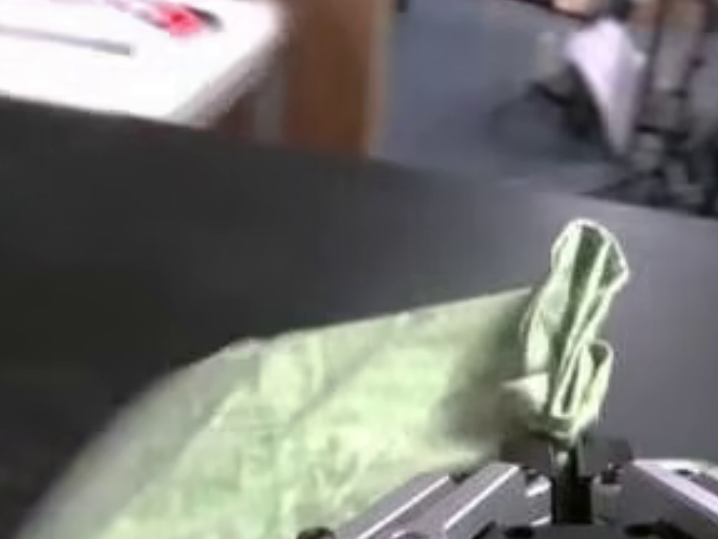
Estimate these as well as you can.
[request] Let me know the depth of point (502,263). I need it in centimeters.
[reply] 52.2 cm
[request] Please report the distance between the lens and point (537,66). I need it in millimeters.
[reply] 4106 mm
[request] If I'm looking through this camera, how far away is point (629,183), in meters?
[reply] 2.871 m
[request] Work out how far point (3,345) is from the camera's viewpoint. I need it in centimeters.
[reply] 40.4 cm
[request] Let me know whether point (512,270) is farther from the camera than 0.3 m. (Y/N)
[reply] Y
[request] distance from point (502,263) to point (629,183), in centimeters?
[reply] 253.3 cm
